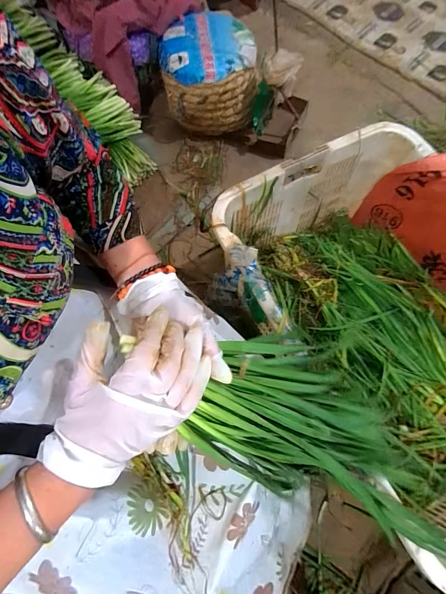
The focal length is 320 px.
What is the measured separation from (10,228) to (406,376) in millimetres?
737

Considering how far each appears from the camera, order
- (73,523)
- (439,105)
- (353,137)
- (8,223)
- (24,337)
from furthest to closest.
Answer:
(439,105) > (353,137) > (73,523) > (24,337) > (8,223)

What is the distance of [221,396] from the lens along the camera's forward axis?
30.9cm

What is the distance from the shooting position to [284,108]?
1.109 meters

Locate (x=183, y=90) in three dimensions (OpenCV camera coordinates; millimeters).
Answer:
(-128, -655, 953)

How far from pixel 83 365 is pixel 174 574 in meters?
0.344

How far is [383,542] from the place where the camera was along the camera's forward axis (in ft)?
2.459

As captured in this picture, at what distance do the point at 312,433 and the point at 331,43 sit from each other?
169.2cm

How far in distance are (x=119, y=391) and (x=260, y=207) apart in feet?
1.764

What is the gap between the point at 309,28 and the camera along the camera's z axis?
139.2 centimetres

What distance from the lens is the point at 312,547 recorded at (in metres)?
0.751

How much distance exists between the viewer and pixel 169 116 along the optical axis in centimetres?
111.4

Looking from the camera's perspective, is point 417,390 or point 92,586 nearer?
point 92,586

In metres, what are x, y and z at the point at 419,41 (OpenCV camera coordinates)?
(0.845, -1.110, 1.322)

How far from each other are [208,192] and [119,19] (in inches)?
20.54

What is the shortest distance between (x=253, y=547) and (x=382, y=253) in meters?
0.686

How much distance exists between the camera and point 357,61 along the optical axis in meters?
1.318

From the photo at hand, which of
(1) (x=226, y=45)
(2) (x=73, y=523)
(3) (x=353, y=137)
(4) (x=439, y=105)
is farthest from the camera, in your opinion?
(4) (x=439, y=105)

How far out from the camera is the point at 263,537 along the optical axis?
516 mm

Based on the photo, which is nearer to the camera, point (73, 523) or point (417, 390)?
point (73, 523)

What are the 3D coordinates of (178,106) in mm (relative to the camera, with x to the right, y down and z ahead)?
(-154, -651, 1026)

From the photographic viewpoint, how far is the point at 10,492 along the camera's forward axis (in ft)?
0.793

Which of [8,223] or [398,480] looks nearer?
[8,223]
